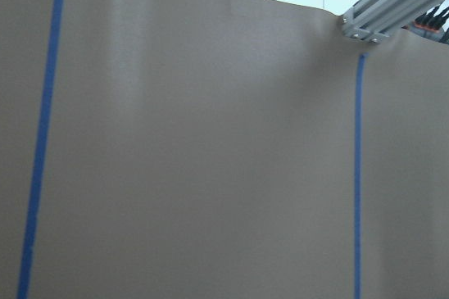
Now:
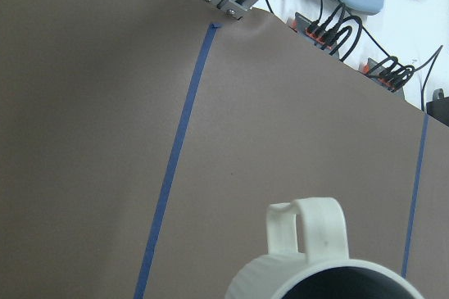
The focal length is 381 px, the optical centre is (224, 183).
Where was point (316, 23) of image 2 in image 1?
[424, 14]
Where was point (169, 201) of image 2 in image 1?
[365, 206]
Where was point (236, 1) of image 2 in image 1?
[380, 31]
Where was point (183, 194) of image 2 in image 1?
[374, 198]
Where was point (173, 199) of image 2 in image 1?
[367, 204]
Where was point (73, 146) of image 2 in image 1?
[295, 183]
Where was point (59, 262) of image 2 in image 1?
[309, 269]
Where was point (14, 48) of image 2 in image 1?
[242, 123]
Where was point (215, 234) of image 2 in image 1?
[402, 223]
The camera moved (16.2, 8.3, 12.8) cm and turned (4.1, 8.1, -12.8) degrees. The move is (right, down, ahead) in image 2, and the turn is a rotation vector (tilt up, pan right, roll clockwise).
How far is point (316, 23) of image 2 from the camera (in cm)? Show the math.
In image 1: (424, 14)
Lens distortion: small
Without the rotation = (424, 14) rotated by (-4.1, -8.1, 12.8) degrees = (382, 93)
Shift in y = 93 - 23 = 70 px
Pixels from centre = 93 - 183 = -90 px
Depth = (focal length * move down - pixels from centre * move ahead) / shift = (381 * 8.3 - (-90) * 12.8) / 70 = (3162.3 - (-1152)) / 70 = 4314.3 / 70 = 61.6 cm
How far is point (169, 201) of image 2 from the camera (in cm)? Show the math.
In image 1: (365, 206)
Lens distortion: small
Without the rotation = (365, 206) rotated by (-4.1, -8.1, 12.8) degrees = (297, 256)
Shift in x = 297 - 169 = 128 px
Pixels from centre = 297 - 224 = 73 px
Depth = (focal length * move right - pixels from centre * move ahead) / shift = (381 * 16.2 - 73 * 12.8) / 128 = (6172.2 - 934.4) / 128 = 5237.8 / 128 = 40.9 cm
